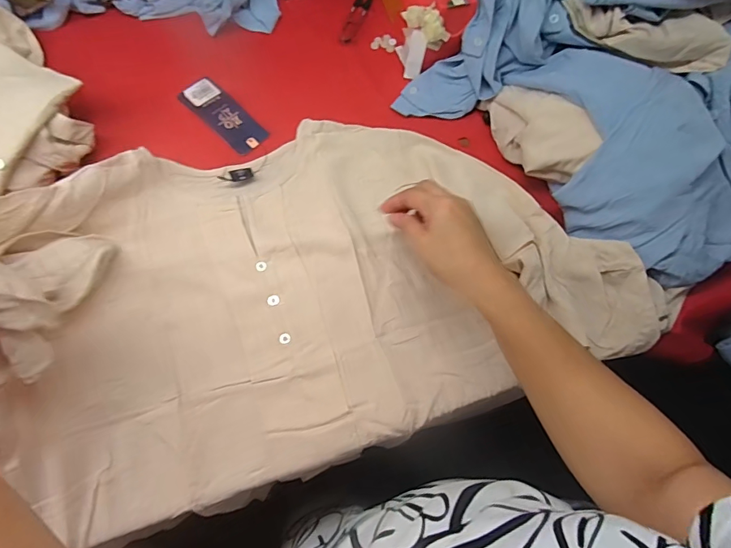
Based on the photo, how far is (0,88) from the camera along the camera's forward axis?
440mm

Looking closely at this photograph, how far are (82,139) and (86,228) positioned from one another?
107 millimetres

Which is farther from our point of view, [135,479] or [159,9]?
[159,9]

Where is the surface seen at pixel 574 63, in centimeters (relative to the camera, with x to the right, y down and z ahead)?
(23.3, -23.5, 46.8)

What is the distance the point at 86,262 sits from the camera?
395 mm

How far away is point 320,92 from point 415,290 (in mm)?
283

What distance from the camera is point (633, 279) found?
1.436 feet

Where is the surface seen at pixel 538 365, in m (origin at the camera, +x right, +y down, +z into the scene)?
(0.141, 0.074, 0.353)

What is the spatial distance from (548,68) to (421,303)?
0.312 meters

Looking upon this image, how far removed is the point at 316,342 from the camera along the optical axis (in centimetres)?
44.4

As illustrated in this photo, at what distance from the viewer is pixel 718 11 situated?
488mm

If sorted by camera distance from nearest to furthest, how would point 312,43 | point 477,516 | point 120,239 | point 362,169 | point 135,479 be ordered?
point 477,516 → point 135,479 → point 120,239 → point 362,169 → point 312,43

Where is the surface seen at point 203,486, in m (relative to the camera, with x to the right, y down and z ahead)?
(-0.146, 0.191, 0.401)

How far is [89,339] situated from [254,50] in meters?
0.397

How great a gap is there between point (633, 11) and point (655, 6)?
27 millimetres

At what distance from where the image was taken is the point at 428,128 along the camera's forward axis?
54.1cm

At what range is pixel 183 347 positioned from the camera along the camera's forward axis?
43.2 centimetres

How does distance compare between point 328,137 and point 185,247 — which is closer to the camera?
point 185,247

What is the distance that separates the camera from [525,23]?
1.565 feet

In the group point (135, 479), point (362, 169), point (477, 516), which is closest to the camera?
point (477, 516)

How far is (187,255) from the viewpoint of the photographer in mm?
459

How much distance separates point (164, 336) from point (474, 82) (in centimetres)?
45.7

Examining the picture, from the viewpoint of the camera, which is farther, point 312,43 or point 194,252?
point 312,43
